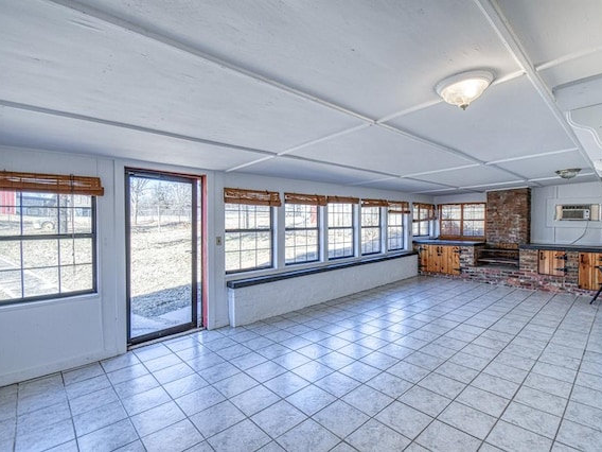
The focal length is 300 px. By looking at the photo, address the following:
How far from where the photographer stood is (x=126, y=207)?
12.8 ft

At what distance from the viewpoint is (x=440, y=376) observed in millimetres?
3004

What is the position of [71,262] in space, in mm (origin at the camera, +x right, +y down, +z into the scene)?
(-2580, 413, 3497)

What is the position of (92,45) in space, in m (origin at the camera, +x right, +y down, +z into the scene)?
(-0.92, -0.80, 1.37)

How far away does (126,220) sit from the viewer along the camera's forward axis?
12.7 ft

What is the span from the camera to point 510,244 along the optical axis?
7.26 metres

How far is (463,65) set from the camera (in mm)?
1523

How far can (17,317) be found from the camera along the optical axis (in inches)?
124

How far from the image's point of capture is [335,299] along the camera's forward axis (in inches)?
233

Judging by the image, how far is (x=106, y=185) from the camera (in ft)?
11.8

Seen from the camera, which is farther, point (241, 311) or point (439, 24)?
point (241, 311)

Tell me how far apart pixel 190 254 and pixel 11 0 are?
3.63 metres

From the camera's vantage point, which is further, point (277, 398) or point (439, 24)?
point (277, 398)

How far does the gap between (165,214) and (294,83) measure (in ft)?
10.5

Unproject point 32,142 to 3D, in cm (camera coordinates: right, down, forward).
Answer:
(-251, -78, 291)

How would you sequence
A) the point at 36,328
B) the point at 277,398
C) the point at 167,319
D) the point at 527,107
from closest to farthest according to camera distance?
the point at 527,107, the point at 277,398, the point at 36,328, the point at 167,319

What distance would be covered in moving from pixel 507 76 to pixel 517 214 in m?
6.84

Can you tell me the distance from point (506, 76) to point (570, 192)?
708 cm

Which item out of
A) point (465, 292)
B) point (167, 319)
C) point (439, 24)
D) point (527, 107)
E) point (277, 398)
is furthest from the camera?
point (465, 292)

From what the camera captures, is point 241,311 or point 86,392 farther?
point 241,311

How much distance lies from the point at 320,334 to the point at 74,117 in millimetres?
3527

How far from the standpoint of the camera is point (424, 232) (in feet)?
30.3

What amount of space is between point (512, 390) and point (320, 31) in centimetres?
331
